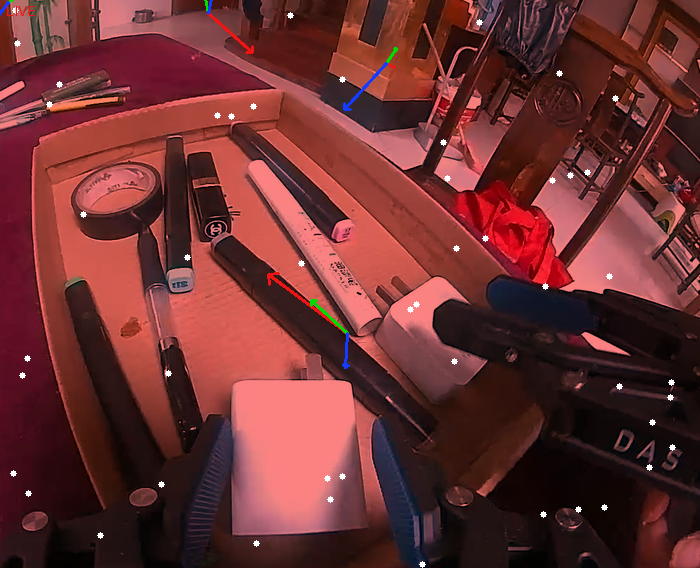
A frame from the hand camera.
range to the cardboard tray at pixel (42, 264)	0.13 metres
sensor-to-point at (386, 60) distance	1.80 metres
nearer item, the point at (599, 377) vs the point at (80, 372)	the point at (599, 377)
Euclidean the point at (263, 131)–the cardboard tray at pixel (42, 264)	0.22 metres
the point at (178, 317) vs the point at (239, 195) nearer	the point at (178, 317)
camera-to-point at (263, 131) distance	0.31 metres
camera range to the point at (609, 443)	0.07 metres
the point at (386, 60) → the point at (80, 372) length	2.11 metres
